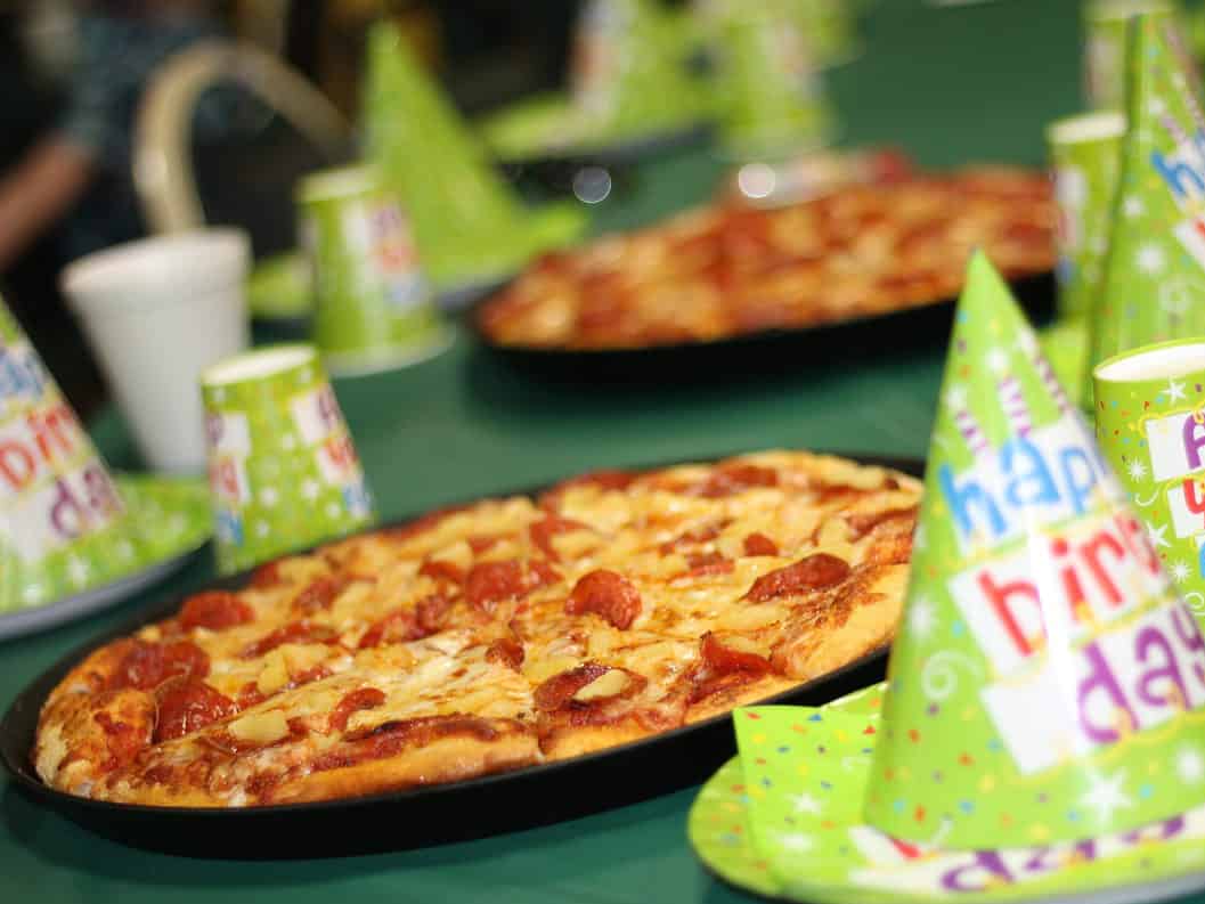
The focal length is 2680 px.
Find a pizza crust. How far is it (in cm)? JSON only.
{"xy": [491, 636], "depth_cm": 93.4}
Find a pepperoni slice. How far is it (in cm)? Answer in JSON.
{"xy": [800, 577], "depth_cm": 91.5}
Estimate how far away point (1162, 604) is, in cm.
72.9
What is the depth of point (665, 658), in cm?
87.4
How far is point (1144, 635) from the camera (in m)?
0.722
